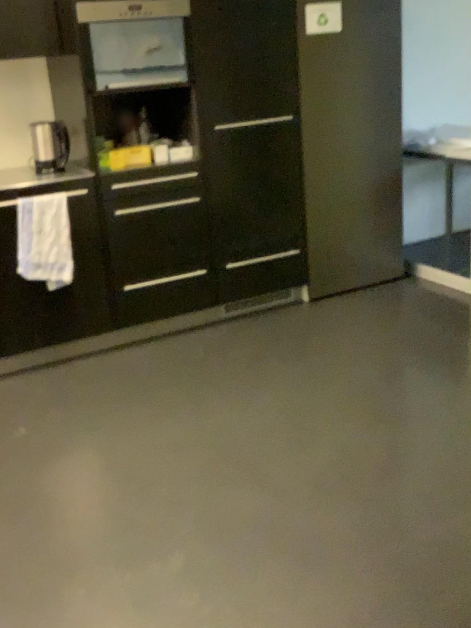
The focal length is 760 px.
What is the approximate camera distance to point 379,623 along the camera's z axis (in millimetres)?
1966

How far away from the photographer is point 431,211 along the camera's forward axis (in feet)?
14.8

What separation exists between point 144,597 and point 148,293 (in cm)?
195

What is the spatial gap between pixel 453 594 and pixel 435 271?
2.60m

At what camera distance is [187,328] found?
156 inches

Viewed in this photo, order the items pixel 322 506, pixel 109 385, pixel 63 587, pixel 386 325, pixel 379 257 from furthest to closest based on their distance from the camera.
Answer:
pixel 379 257 → pixel 386 325 → pixel 109 385 → pixel 322 506 → pixel 63 587

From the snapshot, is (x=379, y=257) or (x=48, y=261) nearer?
(x=48, y=261)

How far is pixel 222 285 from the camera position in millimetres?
4045

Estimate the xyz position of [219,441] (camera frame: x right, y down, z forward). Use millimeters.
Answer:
(-60, 476, 2876)

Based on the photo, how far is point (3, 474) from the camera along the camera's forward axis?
8.98ft

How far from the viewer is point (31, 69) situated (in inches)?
152

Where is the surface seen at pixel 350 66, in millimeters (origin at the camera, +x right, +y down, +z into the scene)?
(614, -1318, 3995)

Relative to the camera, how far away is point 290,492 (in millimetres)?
2534

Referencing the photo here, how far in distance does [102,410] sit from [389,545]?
1381mm

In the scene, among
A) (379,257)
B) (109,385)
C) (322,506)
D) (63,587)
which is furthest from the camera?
(379,257)

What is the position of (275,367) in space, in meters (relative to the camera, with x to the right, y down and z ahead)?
(0.18, 0.24, 3.46)

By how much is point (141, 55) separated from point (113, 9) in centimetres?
24

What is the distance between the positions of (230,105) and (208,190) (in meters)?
0.44

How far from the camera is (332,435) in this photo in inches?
113

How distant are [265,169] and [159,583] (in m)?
2.37

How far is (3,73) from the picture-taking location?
377cm

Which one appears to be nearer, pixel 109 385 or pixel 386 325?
pixel 109 385

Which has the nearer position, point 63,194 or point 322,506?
point 322,506
